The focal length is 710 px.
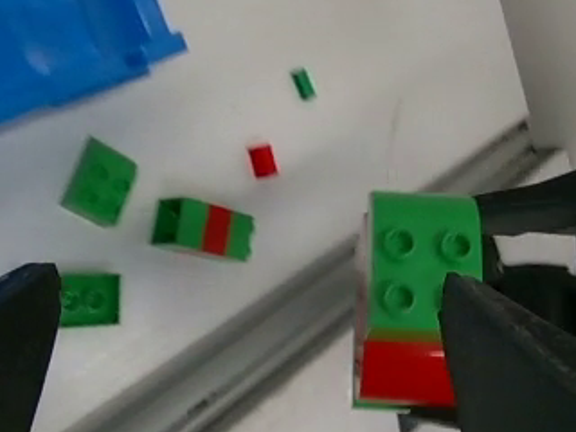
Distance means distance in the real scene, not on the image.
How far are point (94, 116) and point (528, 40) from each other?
56.6 centimetres

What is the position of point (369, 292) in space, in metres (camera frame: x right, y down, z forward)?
(0.024, 0.022, 0.207)

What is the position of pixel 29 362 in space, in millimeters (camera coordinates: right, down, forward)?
(-49, 28, 134)

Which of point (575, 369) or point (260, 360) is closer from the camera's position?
point (575, 369)

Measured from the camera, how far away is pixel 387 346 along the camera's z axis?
21.0 centimetres

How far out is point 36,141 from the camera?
409mm

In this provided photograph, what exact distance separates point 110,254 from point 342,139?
0.763 ft

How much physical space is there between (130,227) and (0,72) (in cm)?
12.1

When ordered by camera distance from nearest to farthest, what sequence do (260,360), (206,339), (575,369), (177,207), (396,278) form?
(575,369) < (396,278) < (177,207) < (206,339) < (260,360)

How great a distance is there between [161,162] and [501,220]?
27.4 centimetres

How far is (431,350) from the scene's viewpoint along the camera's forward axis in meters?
0.210

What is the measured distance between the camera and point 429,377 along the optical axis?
21.6cm

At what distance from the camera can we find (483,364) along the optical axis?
11.9 cm

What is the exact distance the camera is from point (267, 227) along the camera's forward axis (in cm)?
52.8

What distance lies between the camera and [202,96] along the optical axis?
1.612ft

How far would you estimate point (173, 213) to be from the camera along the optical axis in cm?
45.1

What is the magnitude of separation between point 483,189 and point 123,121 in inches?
16.80

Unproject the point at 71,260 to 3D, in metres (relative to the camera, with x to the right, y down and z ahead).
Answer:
(-0.130, 0.026, 0.421)

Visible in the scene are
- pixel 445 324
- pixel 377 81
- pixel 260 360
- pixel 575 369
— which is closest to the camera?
pixel 575 369

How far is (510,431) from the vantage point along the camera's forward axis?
0.347ft

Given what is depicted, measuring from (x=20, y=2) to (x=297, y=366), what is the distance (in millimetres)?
320

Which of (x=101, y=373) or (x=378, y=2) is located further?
(x=378, y=2)

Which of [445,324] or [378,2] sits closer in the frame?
[445,324]
